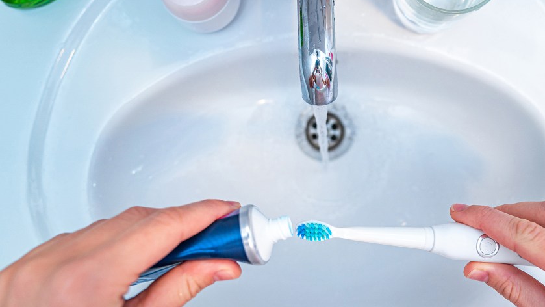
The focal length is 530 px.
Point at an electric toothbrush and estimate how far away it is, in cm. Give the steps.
Location: (419, 240)
Edges: (298, 226), (531, 264)
Apparent size = √((531 − 298)² + (264 − 226)²) = 236 px
True size ≈ 14.4 cm
Distance from the camera = focal length × true size ÷ apparent size = 530 × 14.4 ÷ 236 = 32.3 cm
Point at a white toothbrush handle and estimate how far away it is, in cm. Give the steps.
Location: (471, 245)
Edges: (434, 235), (531, 264)
Apparent size = √((531 − 434)² + (264 − 235)²) = 101 px
True size ≈ 6.2 cm
Distance from the camera = focal length × true size ÷ apparent size = 530 × 6.2 ÷ 101 = 32.5 cm
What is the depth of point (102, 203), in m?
0.40
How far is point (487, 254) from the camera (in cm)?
32.6
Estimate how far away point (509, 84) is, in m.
0.39
